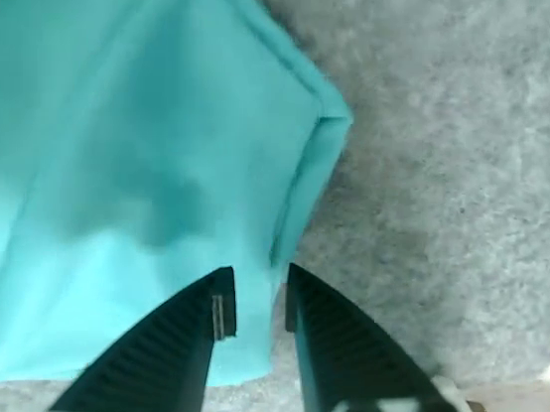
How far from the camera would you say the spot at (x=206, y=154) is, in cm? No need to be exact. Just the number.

12

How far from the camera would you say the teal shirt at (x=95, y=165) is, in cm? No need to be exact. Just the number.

11

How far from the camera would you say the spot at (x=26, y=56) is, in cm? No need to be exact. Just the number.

10

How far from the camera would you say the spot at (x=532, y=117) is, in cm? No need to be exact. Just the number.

14

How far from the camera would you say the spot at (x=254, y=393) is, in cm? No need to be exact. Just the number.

18

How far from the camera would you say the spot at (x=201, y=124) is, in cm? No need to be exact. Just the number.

12

